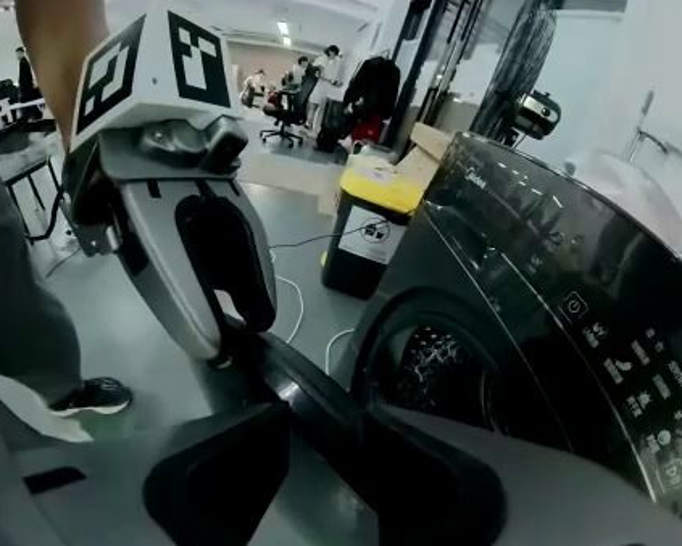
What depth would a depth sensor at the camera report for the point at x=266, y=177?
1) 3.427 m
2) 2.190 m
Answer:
2
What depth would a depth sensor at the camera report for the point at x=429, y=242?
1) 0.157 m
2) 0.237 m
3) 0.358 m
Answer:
3
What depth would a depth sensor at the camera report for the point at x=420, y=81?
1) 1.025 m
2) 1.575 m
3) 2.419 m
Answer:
3
